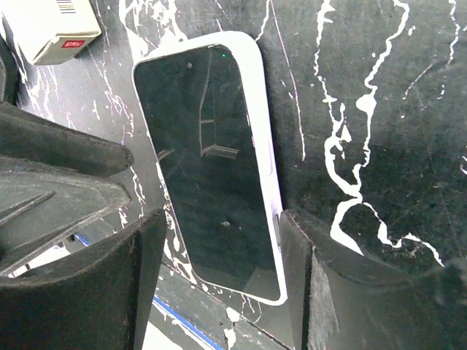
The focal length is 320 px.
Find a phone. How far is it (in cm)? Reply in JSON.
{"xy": [199, 78], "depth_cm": 15.2}
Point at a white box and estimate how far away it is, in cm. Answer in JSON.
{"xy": [53, 25], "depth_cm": 18.7}
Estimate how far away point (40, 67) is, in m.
0.29
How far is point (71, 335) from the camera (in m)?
0.06
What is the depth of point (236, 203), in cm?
16.8
